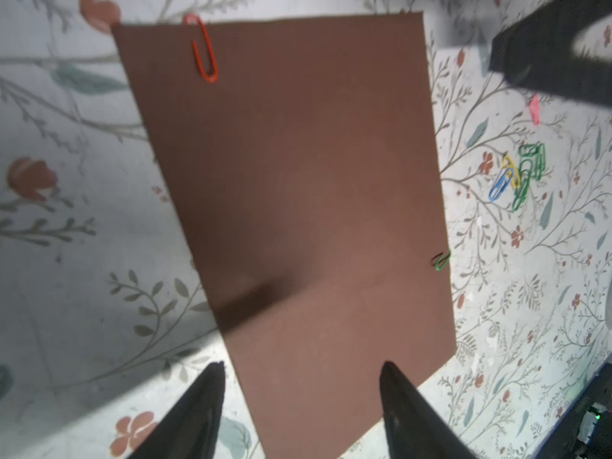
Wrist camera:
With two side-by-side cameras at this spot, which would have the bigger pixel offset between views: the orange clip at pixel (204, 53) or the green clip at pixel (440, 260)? the orange clip
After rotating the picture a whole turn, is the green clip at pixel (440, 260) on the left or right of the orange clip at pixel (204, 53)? right
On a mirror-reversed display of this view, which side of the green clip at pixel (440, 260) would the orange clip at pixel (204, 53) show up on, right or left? right
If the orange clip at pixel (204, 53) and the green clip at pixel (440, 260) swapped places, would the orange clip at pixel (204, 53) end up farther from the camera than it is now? yes
